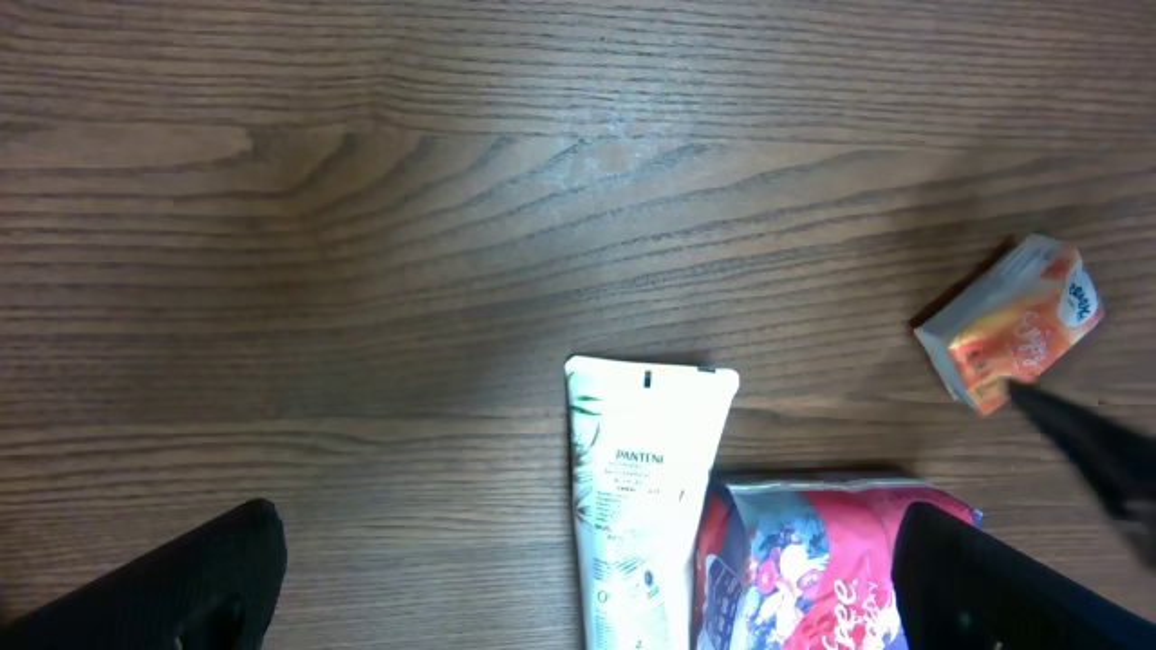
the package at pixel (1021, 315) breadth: 5.0 centimetres
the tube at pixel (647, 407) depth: 25.8 centimetres
